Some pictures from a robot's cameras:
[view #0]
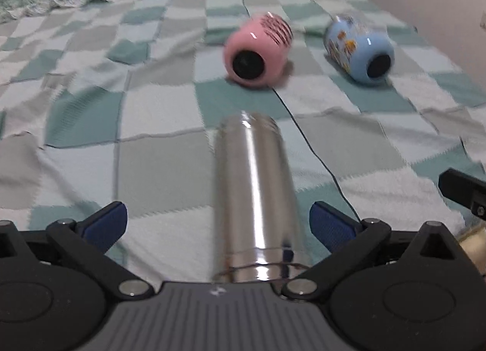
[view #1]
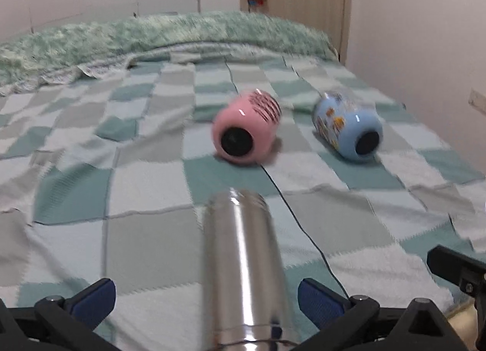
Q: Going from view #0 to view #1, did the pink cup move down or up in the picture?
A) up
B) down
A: B
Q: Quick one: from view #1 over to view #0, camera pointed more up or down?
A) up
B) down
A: B
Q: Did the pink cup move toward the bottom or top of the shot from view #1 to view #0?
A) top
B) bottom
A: A
